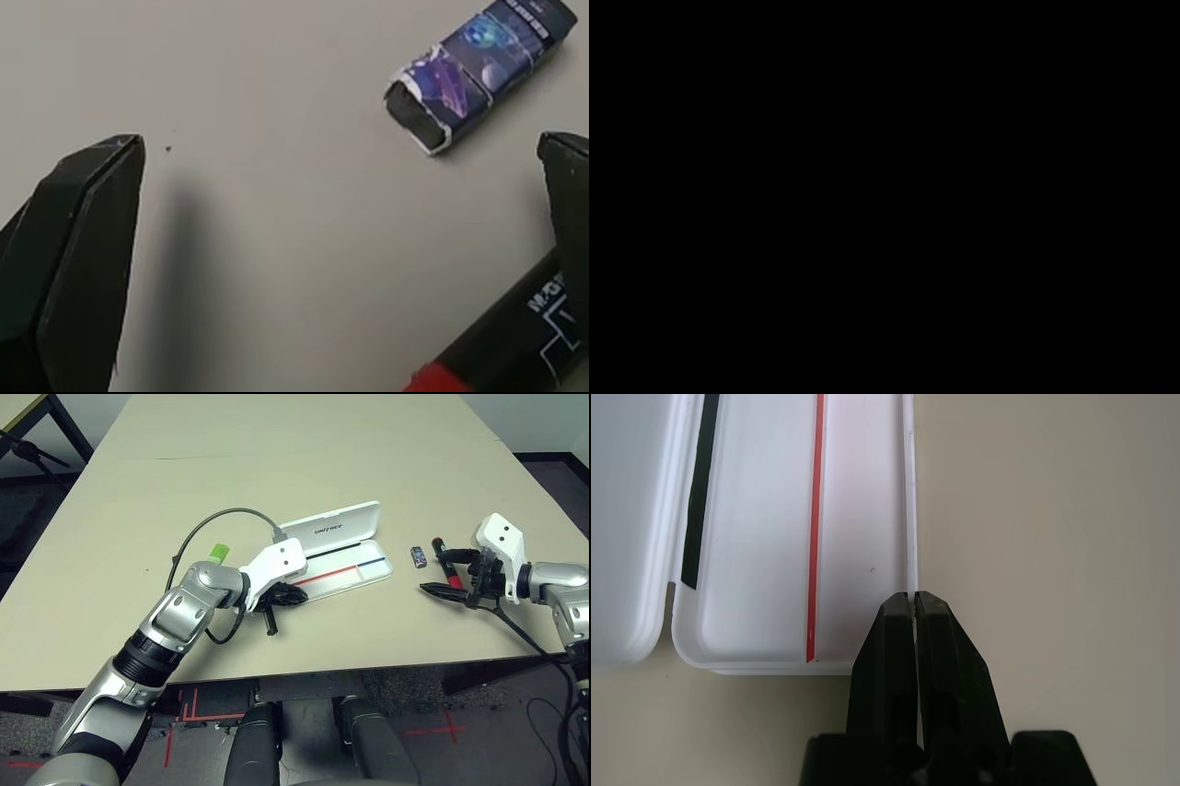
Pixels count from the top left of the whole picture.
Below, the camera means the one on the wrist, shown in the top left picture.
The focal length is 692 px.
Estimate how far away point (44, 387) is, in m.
0.08
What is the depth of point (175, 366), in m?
0.13
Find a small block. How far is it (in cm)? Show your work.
Location: (478, 67)
Edges: (451, 32), (506, 90)
Span in pixels = sqrt((506 - 451)**2 + (90 - 32)**2) = 80 px
Real span ~ 1.6 cm
Depth = focal length * real span / span in pixels = 692 * 1.6 / 80 = 13.8 cm
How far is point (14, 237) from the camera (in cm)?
8.8
